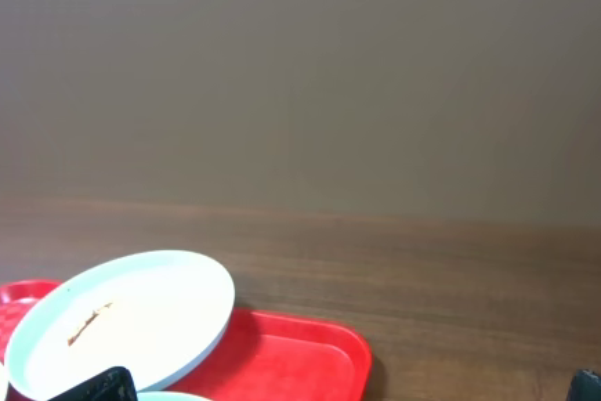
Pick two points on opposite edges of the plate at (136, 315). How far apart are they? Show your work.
Real size ~ 17.8 cm
Edge pixels: (11, 335), (229, 312)
Size in pixels = sqrt((229 - 11)**2 + (335 - 312)**2) = 219 px
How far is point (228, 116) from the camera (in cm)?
61.3
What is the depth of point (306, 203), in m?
0.647
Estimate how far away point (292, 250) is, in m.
0.542
